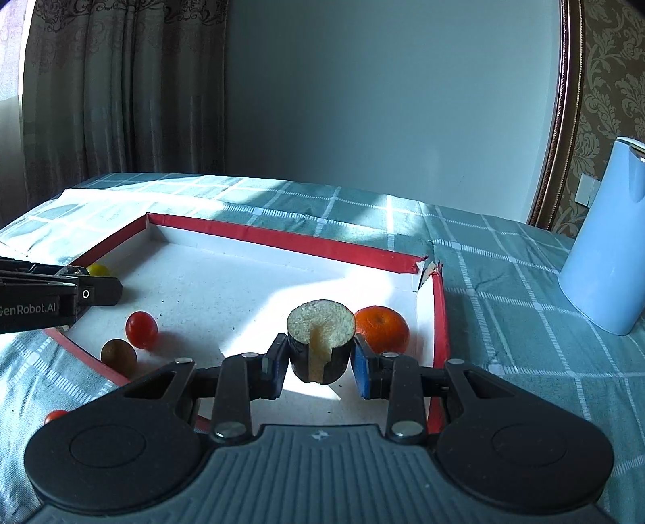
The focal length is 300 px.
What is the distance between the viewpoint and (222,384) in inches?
2.94

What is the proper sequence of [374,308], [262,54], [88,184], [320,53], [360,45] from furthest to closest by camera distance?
[262,54], [320,53], [360,45], [88,184], [374,308]

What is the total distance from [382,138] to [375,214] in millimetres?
610

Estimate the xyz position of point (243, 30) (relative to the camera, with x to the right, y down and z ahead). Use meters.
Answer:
(-0.306, -0.970, 0.916)

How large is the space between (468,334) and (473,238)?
222mm

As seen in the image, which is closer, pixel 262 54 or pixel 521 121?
pixel 521 121

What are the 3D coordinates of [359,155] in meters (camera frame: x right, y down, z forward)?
(0.141, -0.392, 0.990)

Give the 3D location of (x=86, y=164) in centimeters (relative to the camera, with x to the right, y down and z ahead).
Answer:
(-71.9, -32.2, 69.0)

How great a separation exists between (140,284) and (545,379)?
372mm

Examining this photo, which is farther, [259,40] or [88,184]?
[259,40]

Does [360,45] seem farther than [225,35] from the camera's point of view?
No

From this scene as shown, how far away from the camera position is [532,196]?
0.72m

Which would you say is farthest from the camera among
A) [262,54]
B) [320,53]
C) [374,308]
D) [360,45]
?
[262,54]

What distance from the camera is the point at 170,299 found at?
24.0 centimetres

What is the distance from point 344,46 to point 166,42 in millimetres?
659

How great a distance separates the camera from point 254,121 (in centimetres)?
109.1

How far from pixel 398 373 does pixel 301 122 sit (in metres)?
1.10

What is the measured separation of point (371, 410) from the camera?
6.72 inches

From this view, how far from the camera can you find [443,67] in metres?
0.72

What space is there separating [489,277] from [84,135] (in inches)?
41.32

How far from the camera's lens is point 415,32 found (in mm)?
701

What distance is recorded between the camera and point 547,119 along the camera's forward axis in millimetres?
608

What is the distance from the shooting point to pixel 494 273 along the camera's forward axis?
323 millimetres
